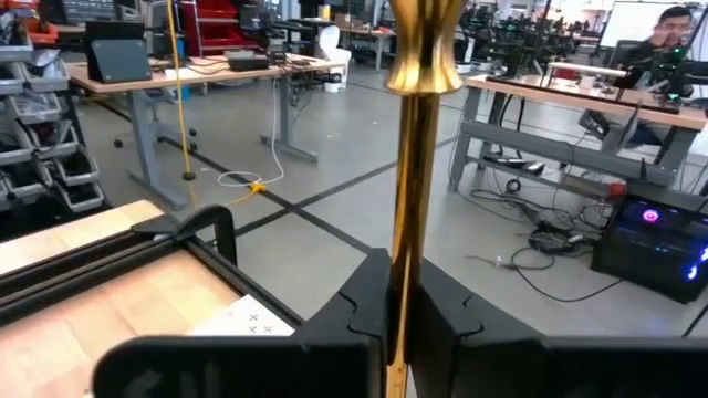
The surface at (552, 241) is how far from the camera? Report lengths in feet. Leave out the unit. -> 7.0
Could you estimate how far the surface at (603, 302) is from the camera? Report lengths in feet. Leave out the unit. -> 5.7
which is deeper the thin stem at (412, 237) or the surface at (30, 203) -> surface at (30, 203)
Quick check: how far is the surface at (653, 102) from the thin stem at (412, 237)? Report lengths in feet. Leave out the unit. -> 8.3
which is deeper the surface at (281, 73) or the surface at (653, 102) -> surface at (281, 73)
From where this photo was taken, how far away is the surface at (382, 53)? Report lengths in feet. Leave out the unit. -> 20.1
I'd like the distance from the camera to the surface at (248, 143). Report lengths in feet. Leave out the unit. -> 10.6
what is distance between the surface at (552, 241) and the surface at (603, 302)
Report lengths in feet. Leave out the unit. -> 1.6
